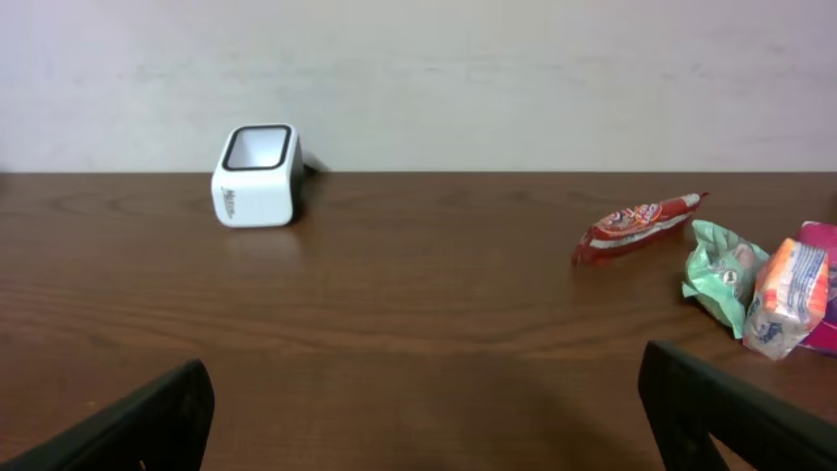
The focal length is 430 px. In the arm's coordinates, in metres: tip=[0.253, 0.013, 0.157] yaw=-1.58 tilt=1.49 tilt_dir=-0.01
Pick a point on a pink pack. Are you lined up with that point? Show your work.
Pink pack: pixel (818, 234)
Going straight down, the gripper lands: below the image
Error right in the image ~ 0.337 m
Error up in the image ~ 0.245 m
Image right, in the arm's axes = (cos(yaw), sin(yaw)) = (cos(-1.58), sin(-1.58)) = (-0.009, -1.000)
Image up, in the arm's axes = (-sin(yaw), cos(yaw)) = (1.000, -0.009)
Move = error right * image right + error up * image up = 0.337 * (-0.009, -1.000) + 0.245 * (1.000, -0.009) = (0.242, -0.339) m
Target = tip + move = (0.253, 0.013) + (0.242, -0.339) = (0.495, -0.326) m
Distance to move = sqrt(0.242**2 + (-0.339)**2) = 0.417 m
Lined up (within 0.02 m)? 0.417 >= 0.02, so no
